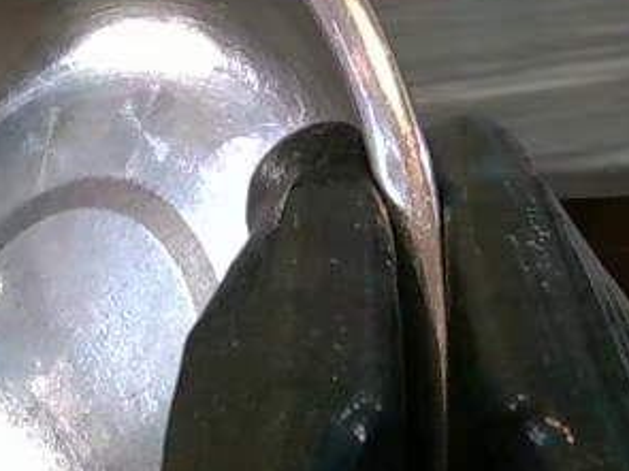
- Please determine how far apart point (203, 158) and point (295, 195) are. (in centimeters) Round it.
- Approximately 6 centimeters
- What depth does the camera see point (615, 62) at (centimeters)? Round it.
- Approximately 40 centimeters
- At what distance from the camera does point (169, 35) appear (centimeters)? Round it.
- Approximately 15 centimeters
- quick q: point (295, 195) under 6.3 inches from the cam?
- Yes
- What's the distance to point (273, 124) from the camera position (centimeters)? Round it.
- Approximately 13 centimeters
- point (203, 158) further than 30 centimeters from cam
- No
